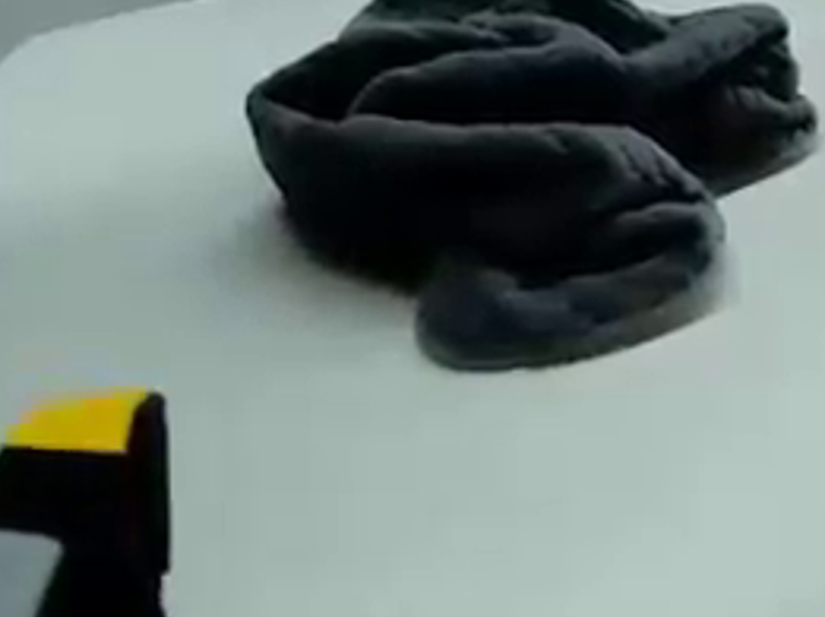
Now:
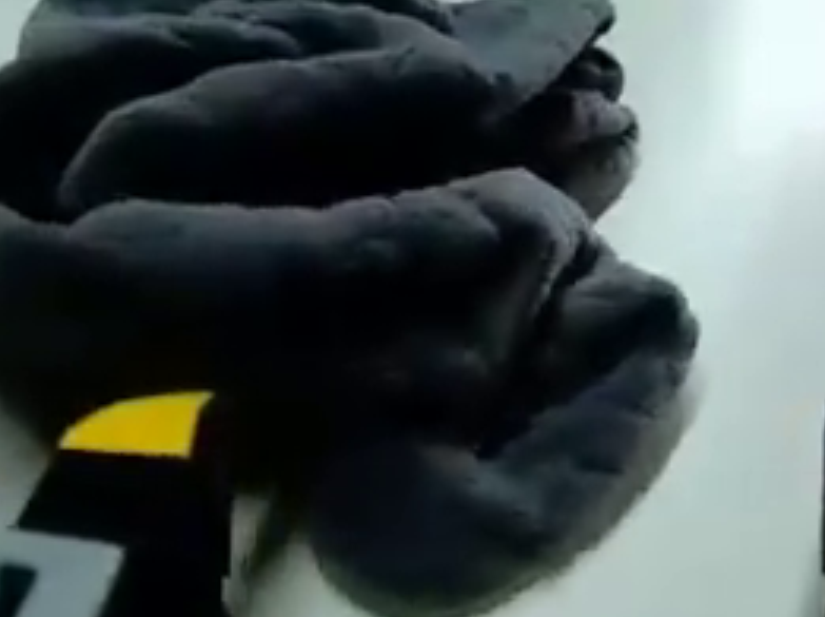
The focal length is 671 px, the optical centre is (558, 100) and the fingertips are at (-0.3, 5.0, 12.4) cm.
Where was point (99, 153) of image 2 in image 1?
[369, 95]
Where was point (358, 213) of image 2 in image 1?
[482, 132]
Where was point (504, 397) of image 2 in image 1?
[551, 254]
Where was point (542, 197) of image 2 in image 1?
[622, 141]
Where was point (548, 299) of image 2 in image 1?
[609, 205]
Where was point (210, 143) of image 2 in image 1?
[429, 93]
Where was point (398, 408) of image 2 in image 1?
[480, 243]
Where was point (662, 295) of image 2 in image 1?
[694, 223]
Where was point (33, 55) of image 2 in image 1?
[341, 42]
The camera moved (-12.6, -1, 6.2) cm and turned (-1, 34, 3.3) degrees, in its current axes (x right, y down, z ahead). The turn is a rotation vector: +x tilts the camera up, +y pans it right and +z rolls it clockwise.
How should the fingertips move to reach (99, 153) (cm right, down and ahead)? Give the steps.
Match in image 1: (369, 95)
Lens distortion: too large to triangulate
Depth ≈ 13.4 cm
Right of the camera ≈ -11.1 cm
Down from the camera ≈ 1.3 cm
From the fingertips = (right, down, depth) − fingertips = (-11.1, 1.3, 13.4) − (-0.3, 5.0, 12.4) = (-10.8, -3.7, 1.0) cm
Is that point where the fingertips would close? no
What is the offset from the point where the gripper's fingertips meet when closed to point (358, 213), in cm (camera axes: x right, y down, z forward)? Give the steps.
Match in image 1: (482, 132)
Lens distortion: small
Without the rotation = (482, 132) rotated by (1, -34, -3.3) degrees = (-11, 148)
Parallax in x = -11 − 358 = -369 px
Pixels from centre = -11 − 558 = -569 px
Depth = (focal length × move right − pixels from centre × move ahead) / parallax = (671 × (-12.6) − (-569) × 6.2) / (-369) = (-8454.6 − (-3527.8)) / (-369) = -4926.8 / (-369) = 13.4 cm
Right of the camera = (x − centre x) × depth / focal length = (358 − 558) × 13.4 / 671 = -4.0 cm
Down from the camera = (y − centre y) × depth / focal length = (213 − 100) × 13.4 / 671 = 2.3 cm
From the fingertips = (right, down, depth) − fingertips = (-4.0, 2.3, 13.4) − (-0.3, 5.0, 12.4) = (-3.7, -2.7, 1.0) cm
Is that point where the fingertips would close? no
